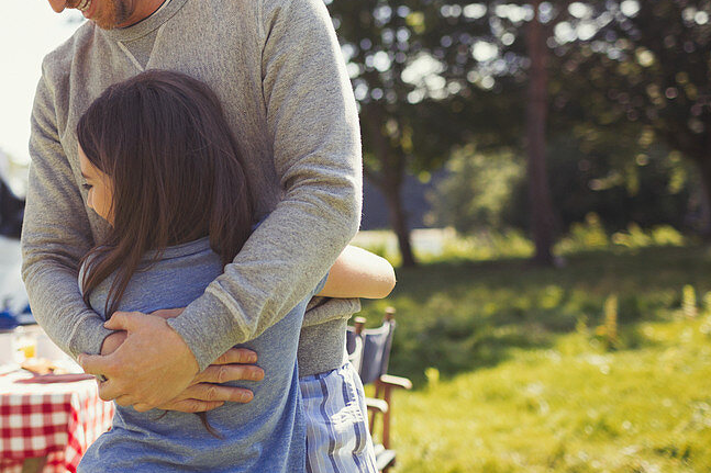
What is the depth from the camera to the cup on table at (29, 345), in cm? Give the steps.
Edges: (20, 325), (20, 362)
Actual size across the line of sight ~ 14.4 cm
Size in the image = 362 - 325 = 37 px
Focal length ~ 880 px
Distance = focal length * actual size / size in the image = 880 * 14.4 / 37 = 342.5 cm
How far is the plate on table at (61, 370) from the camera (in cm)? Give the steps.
Edges: (20, 379), (87, 379)
Actual size across the line of sight ~ 22.9 cm
Size in the image = 87 - 20 = 67 px
Distance = focal length * actual size / size in the image = 880 * 22.9 / 67 = 300.8 cm
